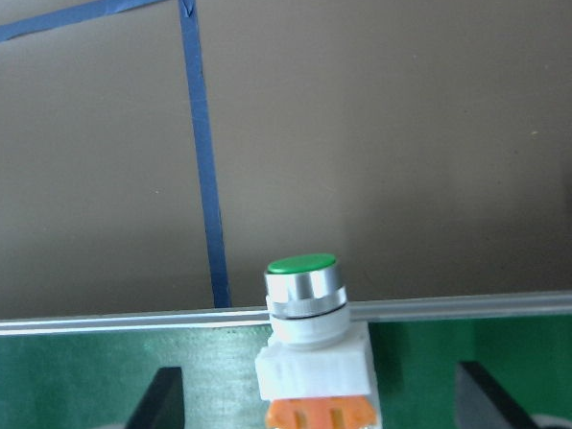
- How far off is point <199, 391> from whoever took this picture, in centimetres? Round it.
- Roughly 19 cm from the viewpoint.
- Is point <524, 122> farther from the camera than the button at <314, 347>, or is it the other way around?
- Point <524, 122> is further.
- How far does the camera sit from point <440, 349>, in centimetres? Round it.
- I'd estimate 16 cm.
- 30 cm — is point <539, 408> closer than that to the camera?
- Yes.
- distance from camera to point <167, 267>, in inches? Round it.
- Close to 10 in.
